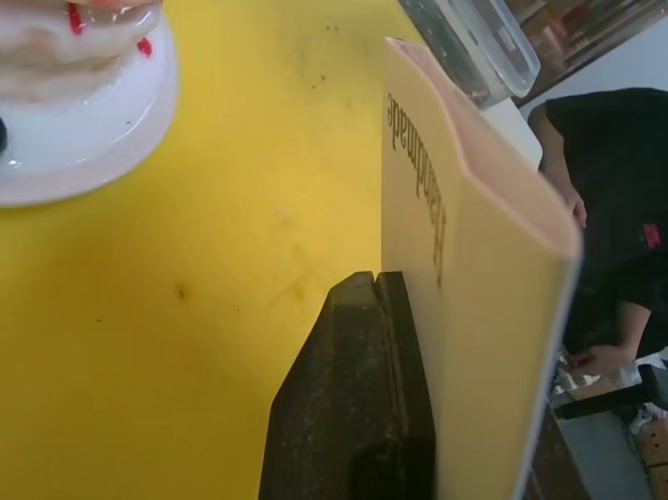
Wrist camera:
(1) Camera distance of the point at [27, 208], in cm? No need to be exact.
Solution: 12cm
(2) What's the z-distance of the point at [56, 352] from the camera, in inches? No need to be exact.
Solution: 4in
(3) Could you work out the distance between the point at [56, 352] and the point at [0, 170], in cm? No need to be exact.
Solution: 4cm
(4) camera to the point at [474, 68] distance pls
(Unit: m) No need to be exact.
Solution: 0.41m
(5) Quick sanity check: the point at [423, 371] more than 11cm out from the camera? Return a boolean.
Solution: false
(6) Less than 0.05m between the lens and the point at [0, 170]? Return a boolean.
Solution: false
